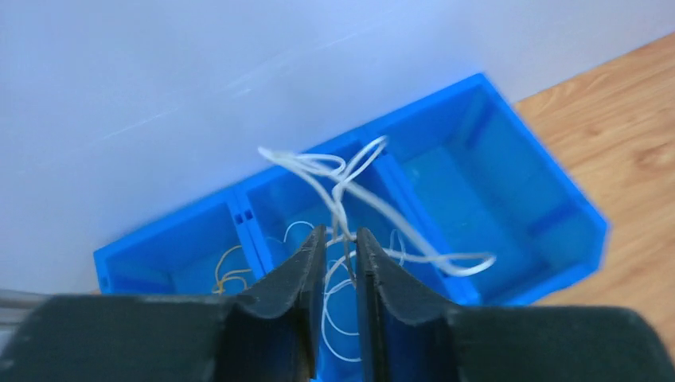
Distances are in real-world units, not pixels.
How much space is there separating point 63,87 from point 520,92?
1.647 feet

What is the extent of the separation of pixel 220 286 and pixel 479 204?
1.130 ft

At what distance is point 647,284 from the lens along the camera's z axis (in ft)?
1.288

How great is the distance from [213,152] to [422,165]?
27.5cm

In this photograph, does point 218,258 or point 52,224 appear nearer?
point 52,224

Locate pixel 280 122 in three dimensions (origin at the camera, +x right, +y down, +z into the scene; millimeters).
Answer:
(-58, -66, 316)

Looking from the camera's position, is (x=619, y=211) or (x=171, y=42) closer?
(x=171, y=42)

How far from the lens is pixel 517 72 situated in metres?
0.426

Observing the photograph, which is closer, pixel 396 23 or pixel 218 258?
pixel 396 23

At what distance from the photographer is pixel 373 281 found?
3.48 inches

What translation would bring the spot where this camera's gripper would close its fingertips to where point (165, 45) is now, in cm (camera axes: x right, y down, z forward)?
(-10.7, -10.7, 5.7)

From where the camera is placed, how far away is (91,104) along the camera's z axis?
0.219 m

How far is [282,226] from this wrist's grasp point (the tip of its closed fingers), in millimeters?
305

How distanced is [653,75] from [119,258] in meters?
0.738

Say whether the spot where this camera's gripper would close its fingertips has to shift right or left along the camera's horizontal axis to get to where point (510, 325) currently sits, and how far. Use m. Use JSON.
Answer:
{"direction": "right", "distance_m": 0.018}

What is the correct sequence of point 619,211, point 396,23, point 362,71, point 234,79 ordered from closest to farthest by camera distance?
point 234,79, point 396,23, point 362,71, point 619,211

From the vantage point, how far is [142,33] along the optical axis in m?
0.194

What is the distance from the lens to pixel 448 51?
33.1cm

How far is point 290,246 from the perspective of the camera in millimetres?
437

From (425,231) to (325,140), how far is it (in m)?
0.143

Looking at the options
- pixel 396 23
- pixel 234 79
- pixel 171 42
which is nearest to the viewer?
pixel 171 42

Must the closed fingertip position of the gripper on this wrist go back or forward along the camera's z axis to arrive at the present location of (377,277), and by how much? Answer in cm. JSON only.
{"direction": "back", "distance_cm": 5.9}

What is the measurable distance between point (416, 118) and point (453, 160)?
115mm

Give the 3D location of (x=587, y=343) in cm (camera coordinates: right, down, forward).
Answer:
(2.3, 1.4, 3.2)

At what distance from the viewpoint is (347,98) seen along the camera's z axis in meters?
0.328

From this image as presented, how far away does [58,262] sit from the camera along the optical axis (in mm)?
357

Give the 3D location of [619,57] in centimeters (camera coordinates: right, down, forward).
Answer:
(41.6, -20.6, 51.3)
